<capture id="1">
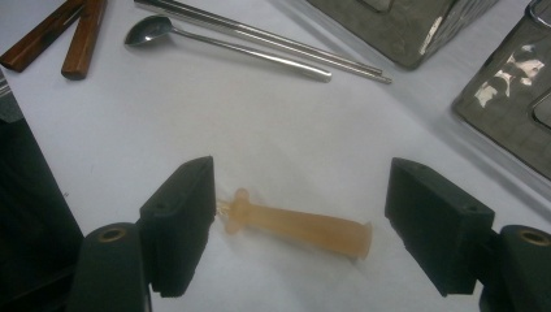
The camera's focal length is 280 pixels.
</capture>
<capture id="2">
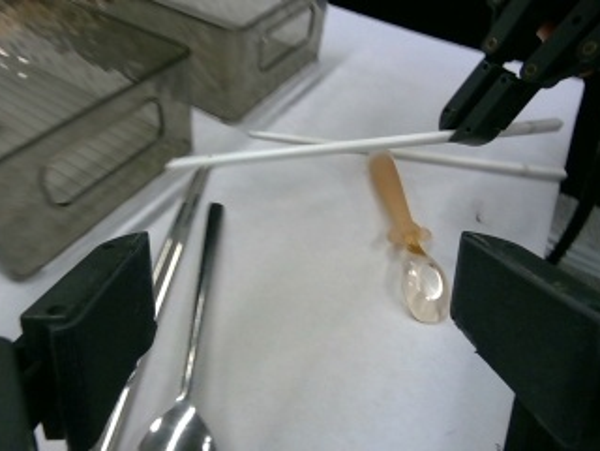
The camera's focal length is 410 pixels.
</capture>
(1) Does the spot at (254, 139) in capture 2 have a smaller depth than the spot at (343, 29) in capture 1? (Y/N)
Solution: N
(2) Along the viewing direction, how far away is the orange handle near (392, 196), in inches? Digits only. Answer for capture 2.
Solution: 11
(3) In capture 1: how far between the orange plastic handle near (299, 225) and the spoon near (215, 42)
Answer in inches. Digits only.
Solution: 6
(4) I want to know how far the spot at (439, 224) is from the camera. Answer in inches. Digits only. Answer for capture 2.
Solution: 11
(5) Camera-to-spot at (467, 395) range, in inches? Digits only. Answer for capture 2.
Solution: 8
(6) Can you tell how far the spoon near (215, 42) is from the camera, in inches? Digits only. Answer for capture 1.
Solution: 9
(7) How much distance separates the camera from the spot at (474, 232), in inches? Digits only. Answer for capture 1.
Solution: 3
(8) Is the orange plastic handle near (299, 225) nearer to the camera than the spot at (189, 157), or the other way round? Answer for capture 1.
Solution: orange plastic handle near (299, 225)
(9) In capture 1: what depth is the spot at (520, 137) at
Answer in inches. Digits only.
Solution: 7
